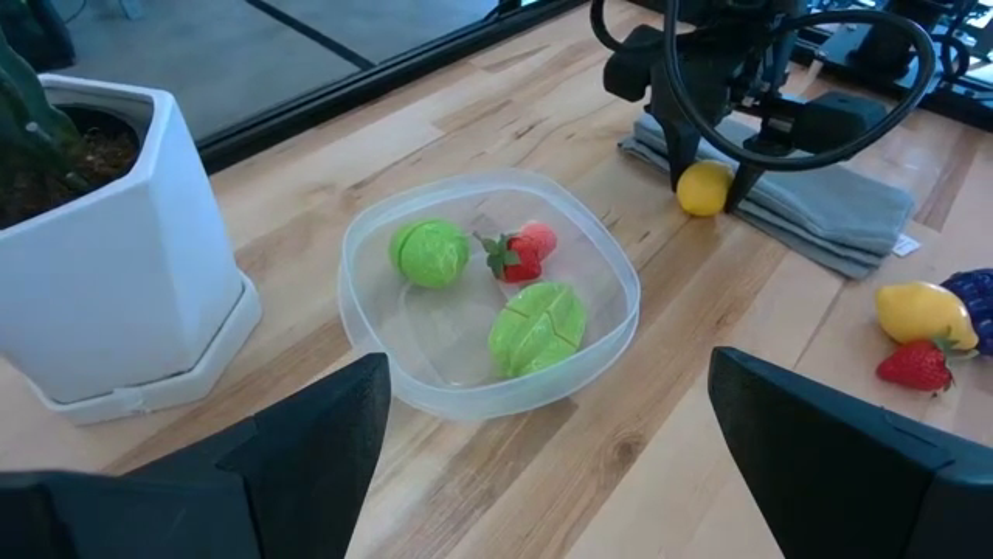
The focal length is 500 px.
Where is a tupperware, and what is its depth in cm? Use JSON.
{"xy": [612, 336], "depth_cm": 28.2}
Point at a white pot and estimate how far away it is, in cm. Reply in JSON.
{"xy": [107, 247], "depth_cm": 21.6}
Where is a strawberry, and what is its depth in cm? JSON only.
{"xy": [522, 250], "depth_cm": 35.2}
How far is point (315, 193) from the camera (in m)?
0.421
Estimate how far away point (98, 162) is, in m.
0.242
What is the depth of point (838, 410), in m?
0.073
